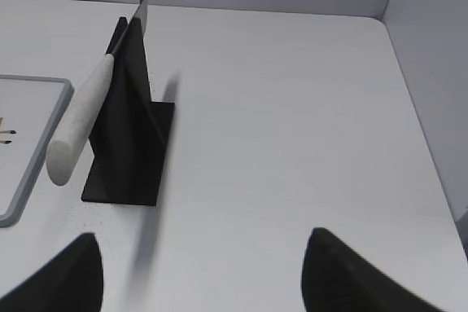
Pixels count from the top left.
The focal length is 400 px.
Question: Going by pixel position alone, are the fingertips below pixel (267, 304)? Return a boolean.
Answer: False

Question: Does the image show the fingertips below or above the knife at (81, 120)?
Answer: Below

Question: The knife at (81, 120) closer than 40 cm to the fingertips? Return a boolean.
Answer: True

